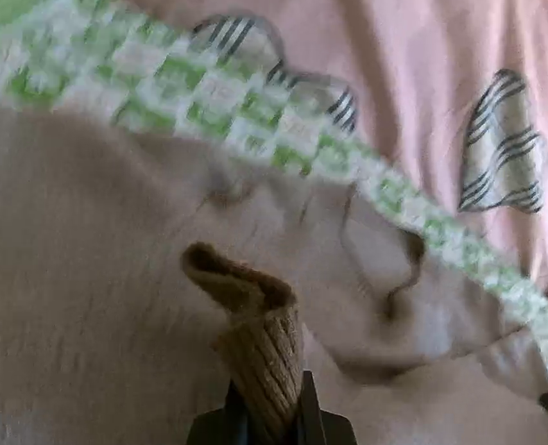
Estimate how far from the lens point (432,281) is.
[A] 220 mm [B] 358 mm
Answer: [B]
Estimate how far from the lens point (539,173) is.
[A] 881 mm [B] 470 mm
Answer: [B]
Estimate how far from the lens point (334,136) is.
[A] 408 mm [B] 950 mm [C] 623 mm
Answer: [A]
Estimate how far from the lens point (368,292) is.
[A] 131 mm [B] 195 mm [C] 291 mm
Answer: [C]
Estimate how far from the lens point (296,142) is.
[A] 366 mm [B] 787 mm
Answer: [A]
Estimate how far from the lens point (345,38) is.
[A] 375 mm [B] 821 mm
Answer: [A]
